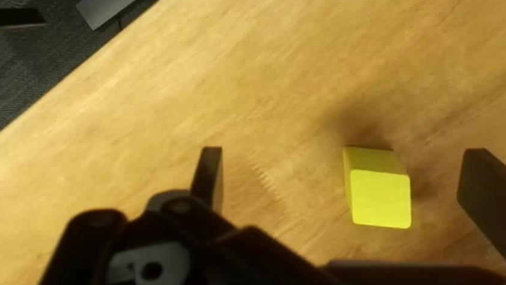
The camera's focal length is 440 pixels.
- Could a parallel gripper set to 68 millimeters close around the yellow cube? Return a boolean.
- True
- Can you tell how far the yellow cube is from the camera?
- 212 millimeters
